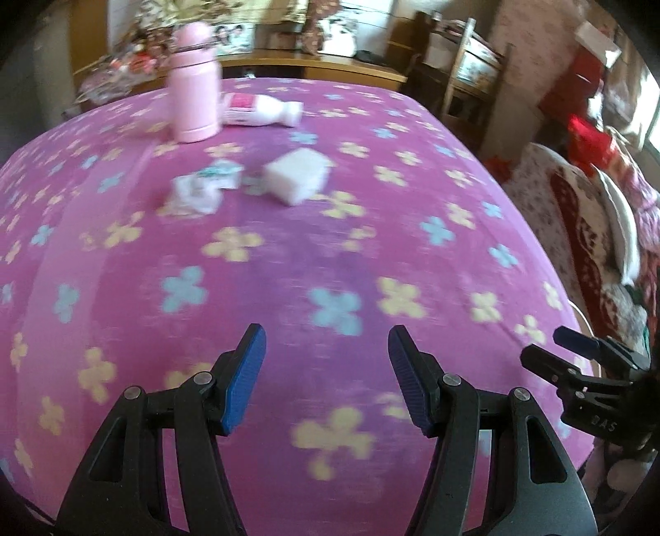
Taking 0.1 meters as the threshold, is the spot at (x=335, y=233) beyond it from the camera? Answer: yes
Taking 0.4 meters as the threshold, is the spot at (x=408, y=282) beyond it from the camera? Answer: no
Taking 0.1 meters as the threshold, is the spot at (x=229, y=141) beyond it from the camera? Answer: yes
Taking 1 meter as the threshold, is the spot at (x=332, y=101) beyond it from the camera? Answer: no
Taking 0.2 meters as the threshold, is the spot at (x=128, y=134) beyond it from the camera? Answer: yes
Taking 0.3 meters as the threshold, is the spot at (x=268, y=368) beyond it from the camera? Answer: no
